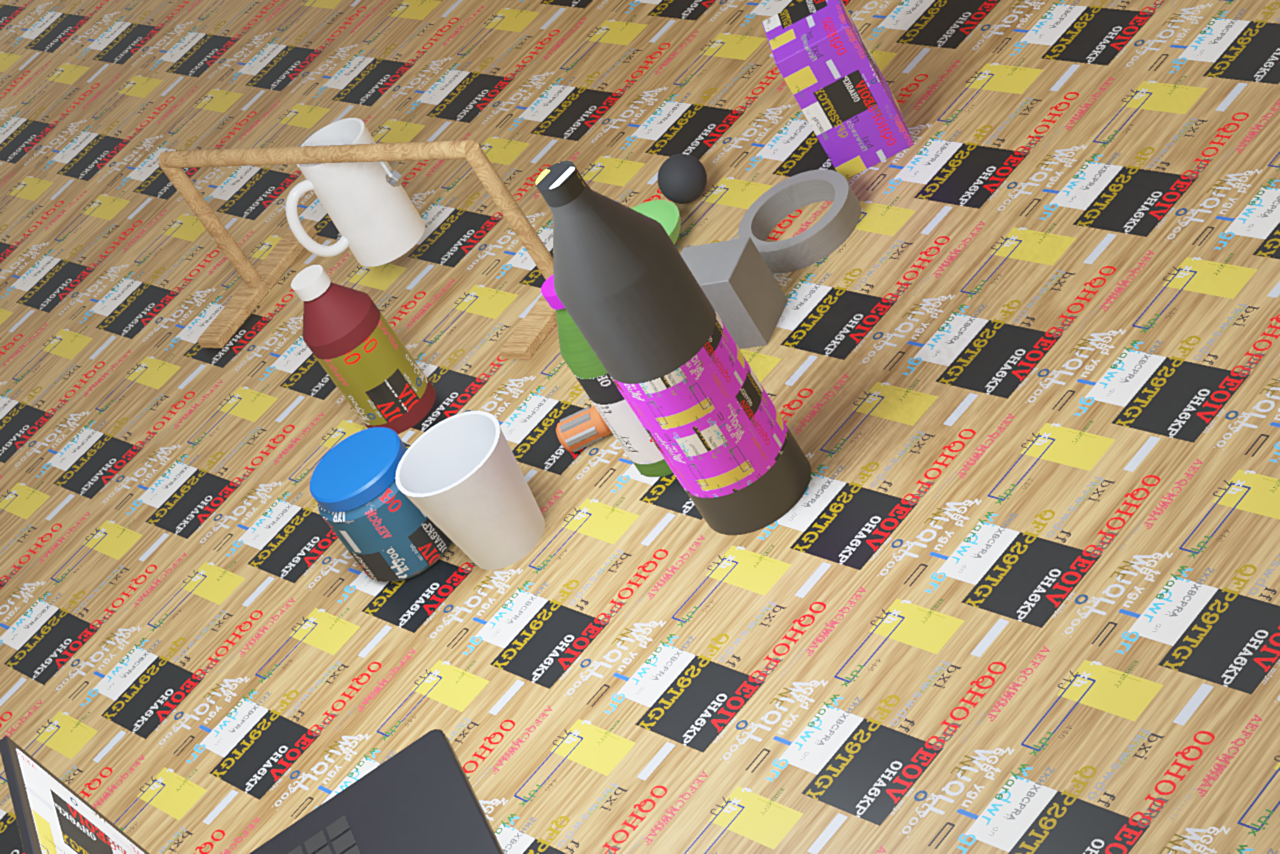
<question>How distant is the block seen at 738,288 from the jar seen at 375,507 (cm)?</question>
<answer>33 centimeters</answer>
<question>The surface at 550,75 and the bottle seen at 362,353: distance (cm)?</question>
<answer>51 centimeters</answer>
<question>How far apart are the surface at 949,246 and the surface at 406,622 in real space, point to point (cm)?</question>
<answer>51 centimeters</answer>
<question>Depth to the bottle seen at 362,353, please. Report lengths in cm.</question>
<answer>239 centimeters</answer>
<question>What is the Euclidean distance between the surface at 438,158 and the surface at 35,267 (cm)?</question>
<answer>79 centimeters</answer>
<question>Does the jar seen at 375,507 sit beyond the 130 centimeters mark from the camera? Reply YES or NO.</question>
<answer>YES</answer>
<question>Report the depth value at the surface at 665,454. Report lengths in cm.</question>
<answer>208 centimeters</answer>
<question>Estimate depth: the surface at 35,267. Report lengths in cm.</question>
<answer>303 centimeters</answer>
